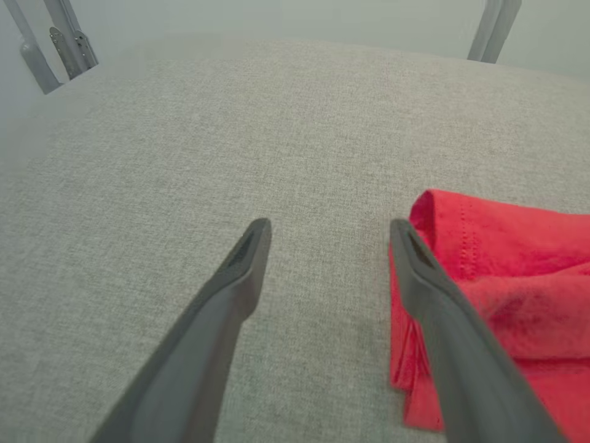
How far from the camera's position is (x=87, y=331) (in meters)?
0.143

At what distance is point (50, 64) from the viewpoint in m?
0.721

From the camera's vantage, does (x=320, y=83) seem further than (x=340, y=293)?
Yes

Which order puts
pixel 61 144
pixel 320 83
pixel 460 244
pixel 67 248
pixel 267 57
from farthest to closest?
pixel 267 57
pixel 320 83
pixel 61 144
pixel 67 248
pixel 460 244

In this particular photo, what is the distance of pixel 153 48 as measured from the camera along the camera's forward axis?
369 millimetres

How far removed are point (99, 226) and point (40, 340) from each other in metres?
0.062

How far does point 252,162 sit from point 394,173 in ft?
0.316

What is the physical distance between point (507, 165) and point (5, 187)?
0.339 meters

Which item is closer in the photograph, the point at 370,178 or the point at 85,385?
the point at 85,385

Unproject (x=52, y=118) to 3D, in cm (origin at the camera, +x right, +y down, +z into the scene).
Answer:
(-20.2, -8.6, 25.7)

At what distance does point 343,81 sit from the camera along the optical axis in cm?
28.3

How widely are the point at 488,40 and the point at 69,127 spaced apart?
764 mm

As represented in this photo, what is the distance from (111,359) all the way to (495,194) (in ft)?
0.747

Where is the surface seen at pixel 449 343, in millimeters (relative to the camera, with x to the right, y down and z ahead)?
(34, 27, 63)

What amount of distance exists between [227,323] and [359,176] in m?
0.143

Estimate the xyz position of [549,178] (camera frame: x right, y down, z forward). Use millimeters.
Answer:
(177, -30, 189)

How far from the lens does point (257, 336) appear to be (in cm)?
13.9

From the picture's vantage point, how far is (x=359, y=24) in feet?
2.043

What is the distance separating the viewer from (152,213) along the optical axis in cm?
18.1

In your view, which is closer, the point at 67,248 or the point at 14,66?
the point at 67,248

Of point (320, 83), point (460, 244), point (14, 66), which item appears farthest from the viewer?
point (14, 66)

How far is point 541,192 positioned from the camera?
18.1 cm

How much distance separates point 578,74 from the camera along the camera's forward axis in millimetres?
585
